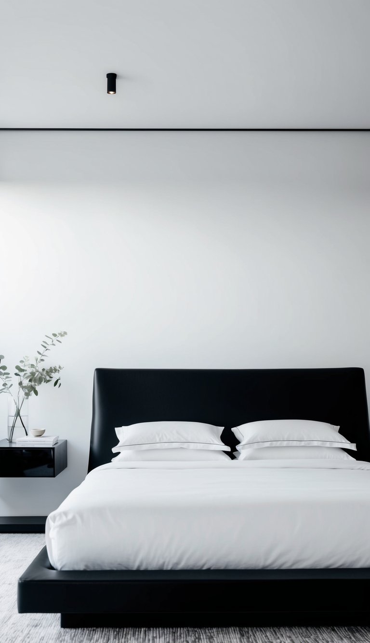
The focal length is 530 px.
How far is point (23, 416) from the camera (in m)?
3.686
